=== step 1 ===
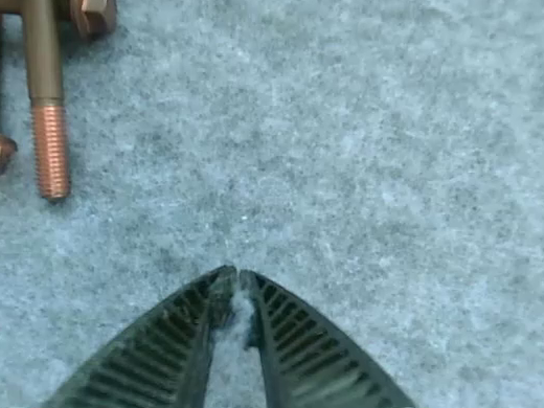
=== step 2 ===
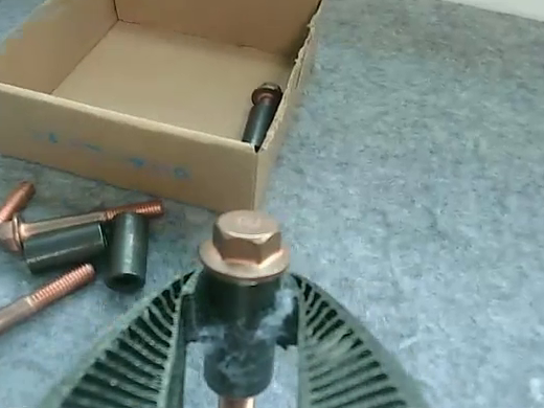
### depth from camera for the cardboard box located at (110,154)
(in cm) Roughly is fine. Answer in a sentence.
Relative to the camera, the cardboard box located at (110,154) sits at a depth of 23 cm.

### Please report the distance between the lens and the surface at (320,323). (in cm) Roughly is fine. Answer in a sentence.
From where the picture was taken, the surface at (320,323) is about 10 cm away.

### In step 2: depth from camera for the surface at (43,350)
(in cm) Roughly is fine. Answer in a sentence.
From where the picture was taken, the surface at (43,350) is about 20 cm away.

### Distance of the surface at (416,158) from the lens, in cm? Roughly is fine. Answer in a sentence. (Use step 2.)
The scene depth at the surface at (416,158) is 27 cm.

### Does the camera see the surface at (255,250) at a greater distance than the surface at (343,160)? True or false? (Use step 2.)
false

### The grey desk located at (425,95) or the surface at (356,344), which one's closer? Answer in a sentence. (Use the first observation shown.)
Of the surface at (356,344) and the grey desk located at (425,95), the shallower in depth is the surface at (356,344).

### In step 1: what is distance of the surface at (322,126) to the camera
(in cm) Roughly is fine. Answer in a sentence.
In camera coordinates, the surface at (322,126) has a depth of 14 cm.

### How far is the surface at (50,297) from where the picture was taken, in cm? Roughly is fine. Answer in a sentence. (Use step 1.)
From where the picture was taken, the surface at (50,297) is about 14 cm away.

